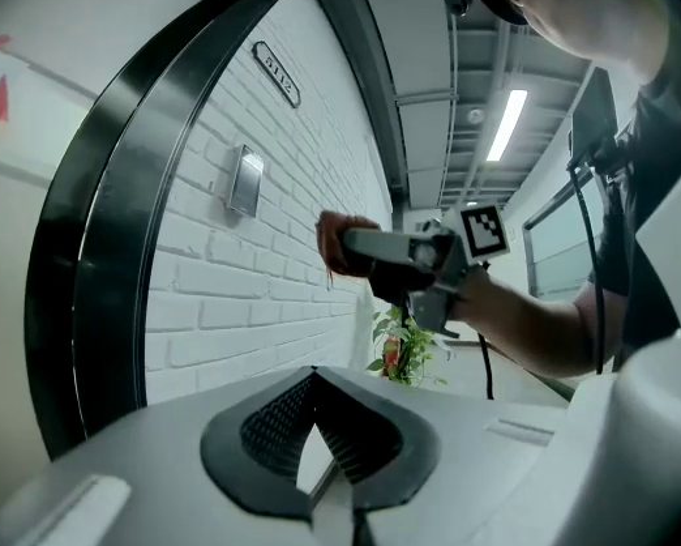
**Tell me the distance from the viewpoint to pixel column 195, row 196.**
0.283 m

**Taking pixel column 245, row 201 as the closer one, how much farther is pixel column 419, row 170?**
2.514 m

**Which has the larger depth value, pixel column 244, row 201 or pixel column 287, row 165?**
pixel column 287, row 165

**So is pixel column 484, row 234 further from the camera than 0.1 m, would you say?**
yes

**Quick check: how far is pixel column 248, row 261 from pixel column 244, row 201?**
0.136 m

**distance camera pixel column 248, row 261**
0.421 m

**what's the real distance pixel column 484, row 234 to pixel column 287, row 165**
0.568 m

